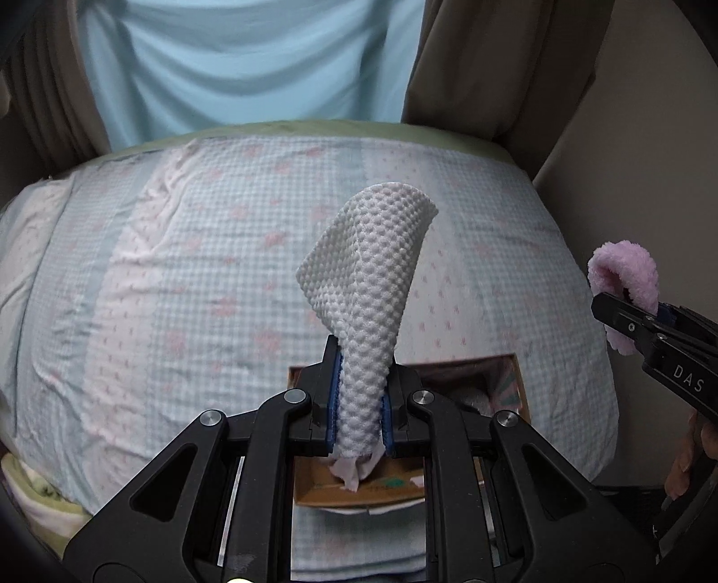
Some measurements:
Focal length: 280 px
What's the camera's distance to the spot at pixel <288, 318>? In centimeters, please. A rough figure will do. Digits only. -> 43
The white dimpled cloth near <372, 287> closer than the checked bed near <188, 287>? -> yes
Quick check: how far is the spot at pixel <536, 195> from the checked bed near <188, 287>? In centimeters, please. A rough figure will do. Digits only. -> 91
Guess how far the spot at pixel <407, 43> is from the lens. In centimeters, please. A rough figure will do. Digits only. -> 68
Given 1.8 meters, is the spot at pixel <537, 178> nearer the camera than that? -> yes
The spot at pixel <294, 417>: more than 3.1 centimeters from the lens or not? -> yes
